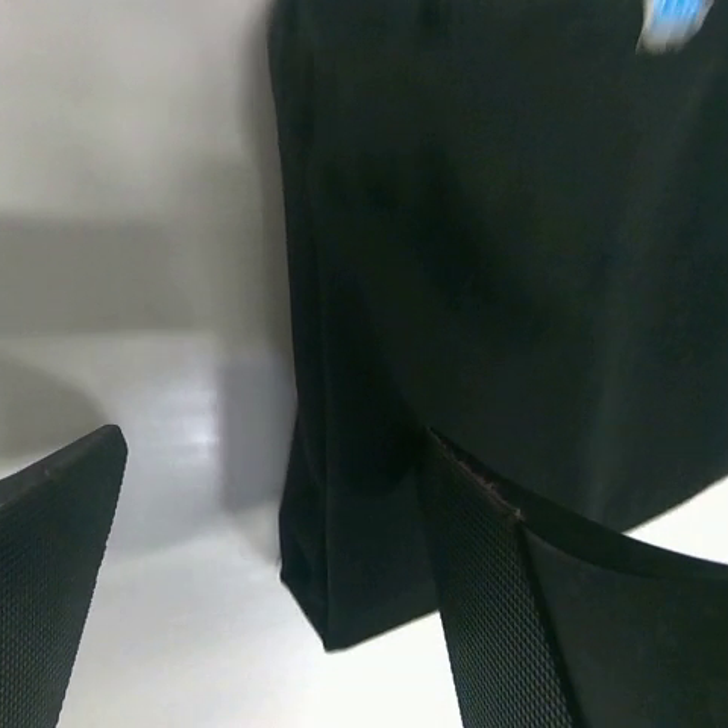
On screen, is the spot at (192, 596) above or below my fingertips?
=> Below
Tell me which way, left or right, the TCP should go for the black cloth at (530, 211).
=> Right
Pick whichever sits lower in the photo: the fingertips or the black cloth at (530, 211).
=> The fingertips
